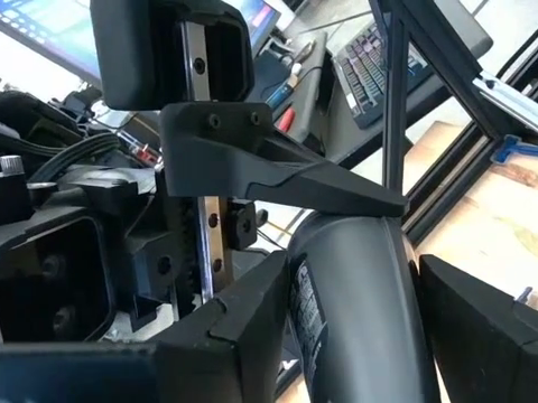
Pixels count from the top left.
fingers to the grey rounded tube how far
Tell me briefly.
About 2.9 cm.
